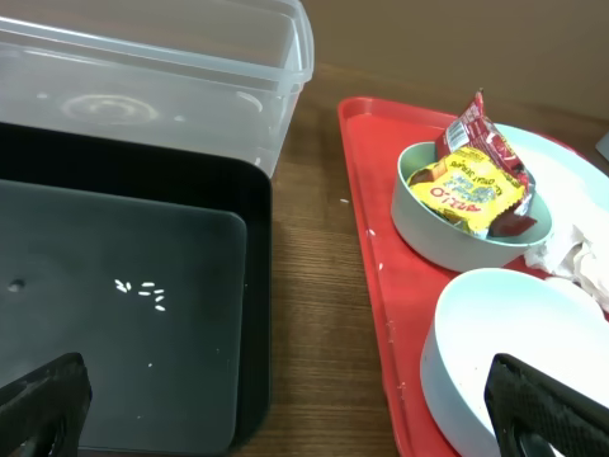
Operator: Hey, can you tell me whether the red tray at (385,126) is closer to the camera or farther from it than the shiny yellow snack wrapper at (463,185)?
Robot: farther
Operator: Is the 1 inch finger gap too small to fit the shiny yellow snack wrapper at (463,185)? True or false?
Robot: true
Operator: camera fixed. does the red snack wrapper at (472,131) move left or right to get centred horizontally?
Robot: left
